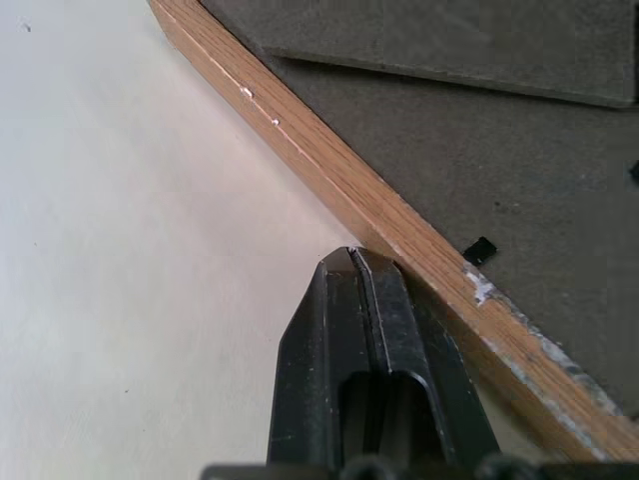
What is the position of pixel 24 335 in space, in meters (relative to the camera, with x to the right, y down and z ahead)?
(-0.076, 0.024, 0.100)

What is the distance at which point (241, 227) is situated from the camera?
112 mm

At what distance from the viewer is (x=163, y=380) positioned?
9.6 cm

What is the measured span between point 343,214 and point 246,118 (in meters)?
0.041

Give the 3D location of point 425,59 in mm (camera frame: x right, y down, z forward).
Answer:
(28, -48, 102)

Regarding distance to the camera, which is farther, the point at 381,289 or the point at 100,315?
the point at 100,315

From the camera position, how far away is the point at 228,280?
0.349ft

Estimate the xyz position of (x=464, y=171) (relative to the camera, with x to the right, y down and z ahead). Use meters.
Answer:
(0.034, -0.017, 0.093)

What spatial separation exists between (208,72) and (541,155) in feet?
0.302

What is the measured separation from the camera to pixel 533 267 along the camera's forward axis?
0.274ft

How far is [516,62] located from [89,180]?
126mm

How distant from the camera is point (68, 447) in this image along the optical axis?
3.55 inches

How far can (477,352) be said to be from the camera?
79 mm

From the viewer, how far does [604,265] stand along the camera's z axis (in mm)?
84

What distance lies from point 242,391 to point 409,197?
0.061 meters

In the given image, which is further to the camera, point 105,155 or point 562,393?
point 105,155

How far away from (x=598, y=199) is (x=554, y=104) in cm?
3.1

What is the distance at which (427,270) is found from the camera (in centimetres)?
7.9

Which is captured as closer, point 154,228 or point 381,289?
point 381,289

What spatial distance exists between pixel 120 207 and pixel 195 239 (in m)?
0.025

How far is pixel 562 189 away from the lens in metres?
0.092
